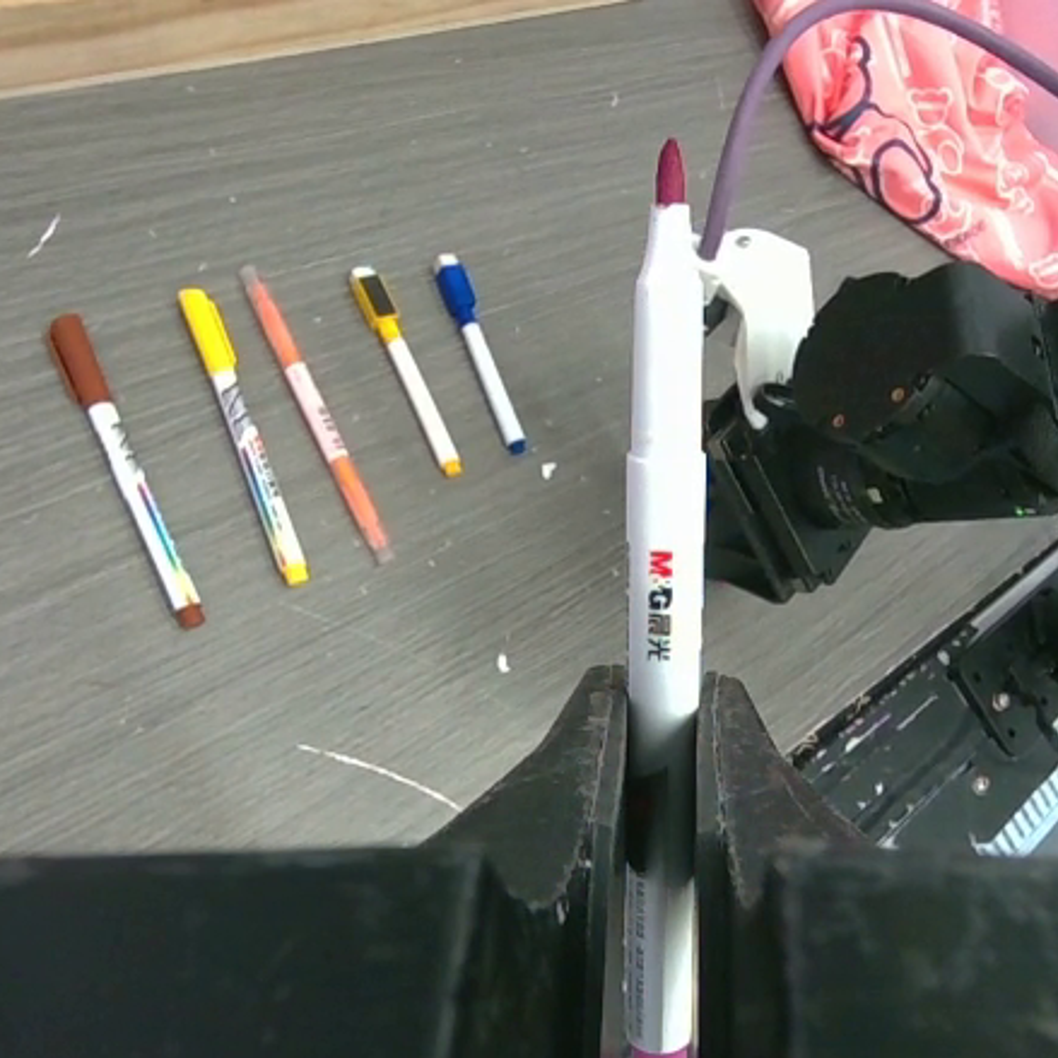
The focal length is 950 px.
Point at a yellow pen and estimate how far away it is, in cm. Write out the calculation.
Location: (242, 435)
Edge pixels: (191, 286), (303, 584)
Size in the image = √((303 - 191)² + (584 - 286)²) = 318 px
Physical size ≈ 14.4 cm
Distance from the camera = focal length × physical size / size in the image = 950 × 14.4 / 318 = 43.0 cm
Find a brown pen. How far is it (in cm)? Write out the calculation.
Location: (126, 473)
Edge pixels: (58, 317), (189, 628)
Size in the image = √((189 - 58)² + (628 - 317)²) = 337 px
Physical size ≈ 14.2 cm
Distance from the camera = focal length × physical size / size in the image = 950 × 14.2 / 337 = 40.0 cm
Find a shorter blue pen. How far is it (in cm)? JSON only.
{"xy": [478, 353], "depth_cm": 47.9}
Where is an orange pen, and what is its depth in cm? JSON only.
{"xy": [312, 410], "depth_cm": 42.9}
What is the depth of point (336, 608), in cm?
41.1
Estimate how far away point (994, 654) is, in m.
0.590
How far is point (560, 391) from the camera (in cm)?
50.5
